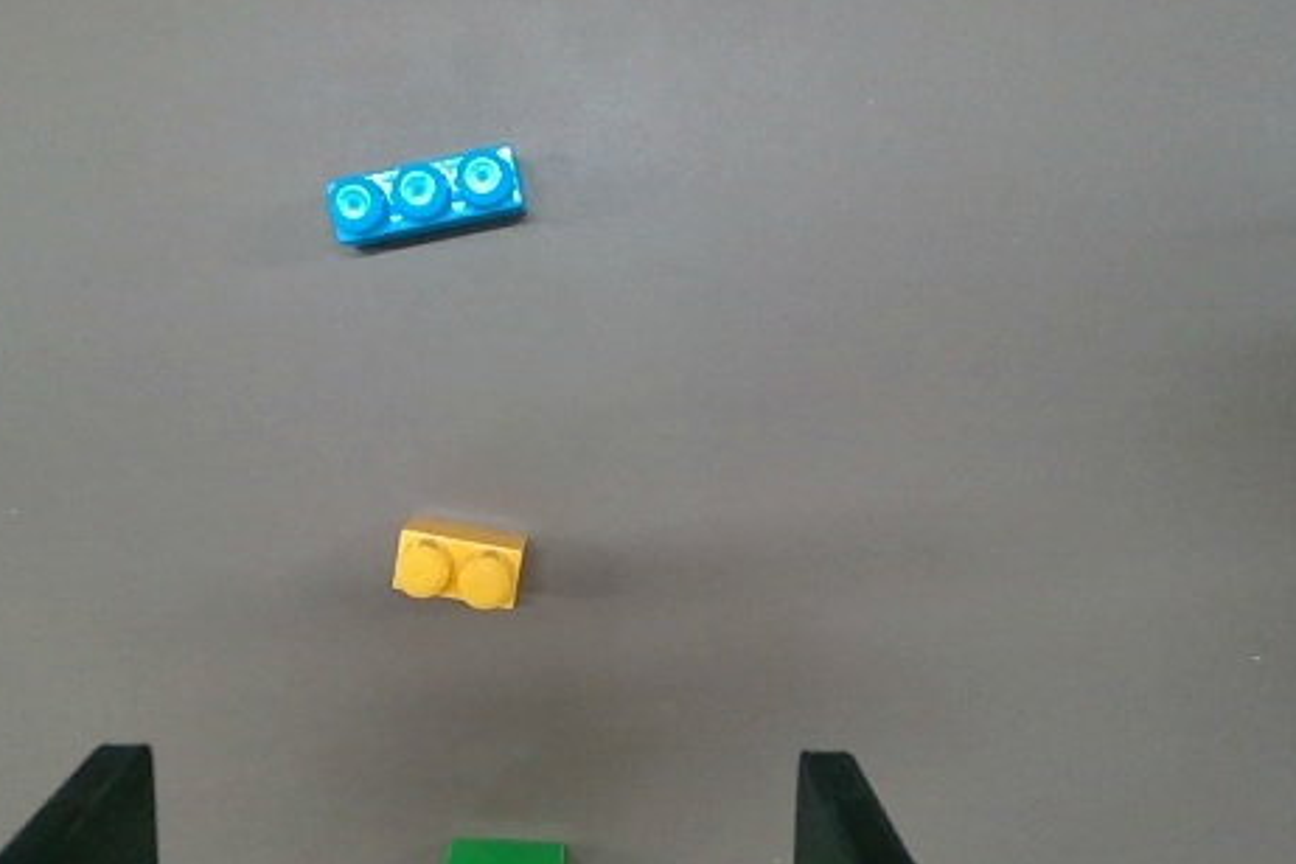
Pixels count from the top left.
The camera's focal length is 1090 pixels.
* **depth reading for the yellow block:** 54.8cm
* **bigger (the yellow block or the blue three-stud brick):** the blue three-stud brick
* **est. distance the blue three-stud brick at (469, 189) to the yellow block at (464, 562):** 18.6cm
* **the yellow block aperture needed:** 3.7cm
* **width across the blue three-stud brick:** 3.6cm
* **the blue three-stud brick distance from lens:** 53.4cm
